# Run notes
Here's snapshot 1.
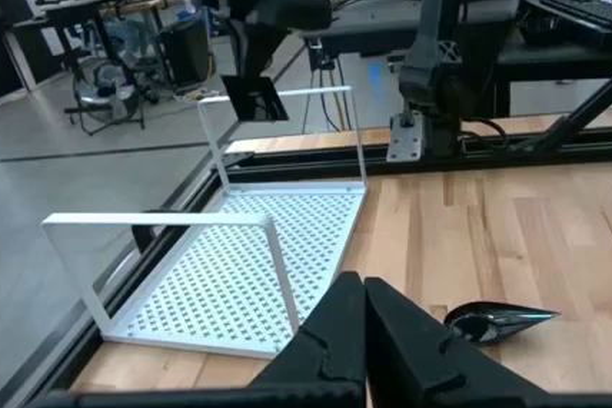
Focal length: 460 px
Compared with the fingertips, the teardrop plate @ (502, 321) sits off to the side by one hundred forty-four millimetres right.
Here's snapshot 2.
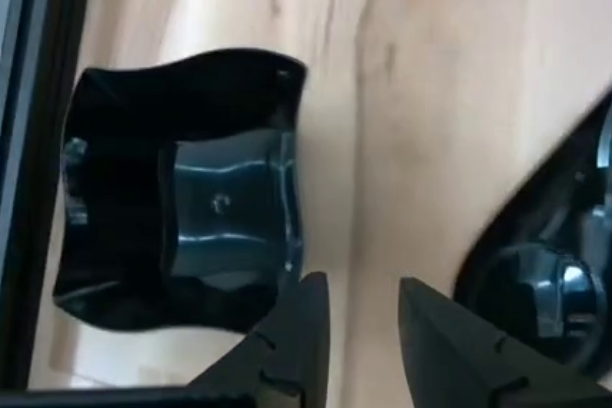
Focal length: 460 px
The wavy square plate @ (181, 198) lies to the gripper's left.
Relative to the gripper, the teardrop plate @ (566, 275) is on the right.
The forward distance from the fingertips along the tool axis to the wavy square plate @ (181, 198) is seventy-one millimetres.
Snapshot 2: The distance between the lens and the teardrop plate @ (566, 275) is one hundred thirty-two millimetres.
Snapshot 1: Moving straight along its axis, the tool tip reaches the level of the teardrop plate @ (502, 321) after two hundred fifty-two millimetres.
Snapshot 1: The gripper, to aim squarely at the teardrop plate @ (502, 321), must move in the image down.
